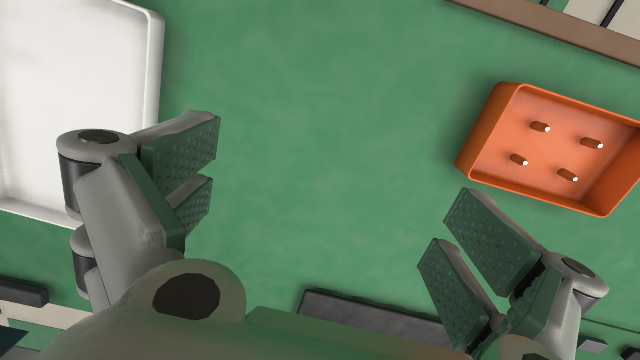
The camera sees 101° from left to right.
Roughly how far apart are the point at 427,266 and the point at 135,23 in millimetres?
432

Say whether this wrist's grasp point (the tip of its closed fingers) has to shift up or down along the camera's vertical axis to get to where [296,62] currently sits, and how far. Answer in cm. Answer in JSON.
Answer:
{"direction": "up", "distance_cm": 16.7}

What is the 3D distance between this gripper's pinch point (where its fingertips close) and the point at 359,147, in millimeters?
284

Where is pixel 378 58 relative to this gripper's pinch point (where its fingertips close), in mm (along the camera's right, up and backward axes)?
(72, 170, -222)

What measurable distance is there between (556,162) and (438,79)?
0.740ft

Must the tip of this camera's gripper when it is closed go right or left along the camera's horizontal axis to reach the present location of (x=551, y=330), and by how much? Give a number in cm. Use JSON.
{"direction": "right", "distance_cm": 4.3}

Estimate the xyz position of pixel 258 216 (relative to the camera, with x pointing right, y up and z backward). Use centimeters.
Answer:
(-10.6, -6.3, -45.8)

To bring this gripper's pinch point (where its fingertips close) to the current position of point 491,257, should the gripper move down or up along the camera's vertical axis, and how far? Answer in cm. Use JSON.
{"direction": "down", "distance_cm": 1.8}

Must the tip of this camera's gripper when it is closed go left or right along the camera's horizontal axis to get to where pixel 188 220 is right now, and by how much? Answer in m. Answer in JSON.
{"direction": "left", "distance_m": 0.059}

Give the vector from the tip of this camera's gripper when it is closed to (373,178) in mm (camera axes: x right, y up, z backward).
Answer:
(80, 12, -292)

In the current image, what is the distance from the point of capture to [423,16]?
33.0 cm

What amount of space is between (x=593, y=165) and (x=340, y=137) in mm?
380

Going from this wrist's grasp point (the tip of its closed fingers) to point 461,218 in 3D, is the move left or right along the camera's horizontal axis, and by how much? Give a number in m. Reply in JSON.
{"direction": "right", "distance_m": 0.058}

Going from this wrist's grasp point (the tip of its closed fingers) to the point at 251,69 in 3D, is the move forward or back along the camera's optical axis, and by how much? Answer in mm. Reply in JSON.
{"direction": "forward", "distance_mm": 233}

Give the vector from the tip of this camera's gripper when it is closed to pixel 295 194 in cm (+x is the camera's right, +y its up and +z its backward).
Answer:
(-4.5, -1.4, -30.9)

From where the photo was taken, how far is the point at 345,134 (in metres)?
0.394

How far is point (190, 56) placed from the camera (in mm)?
358

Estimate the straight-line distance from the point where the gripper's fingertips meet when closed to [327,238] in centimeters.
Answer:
35.6

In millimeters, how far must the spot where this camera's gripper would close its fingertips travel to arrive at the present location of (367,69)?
284

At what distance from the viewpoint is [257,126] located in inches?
15.49
